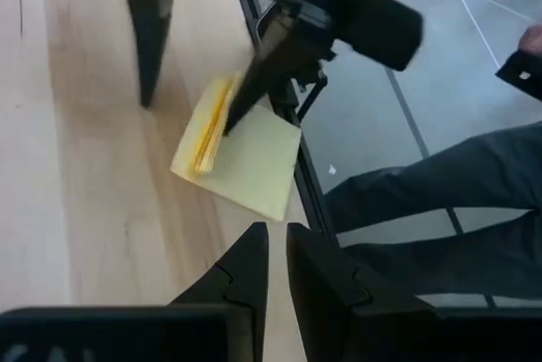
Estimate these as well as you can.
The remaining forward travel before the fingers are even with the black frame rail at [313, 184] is 13 centimetres.
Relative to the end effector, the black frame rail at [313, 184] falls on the right.
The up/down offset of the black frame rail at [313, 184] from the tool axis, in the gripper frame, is 3 centimetres down.
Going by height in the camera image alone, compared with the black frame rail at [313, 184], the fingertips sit lower.
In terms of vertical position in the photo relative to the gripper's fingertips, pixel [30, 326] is further down.
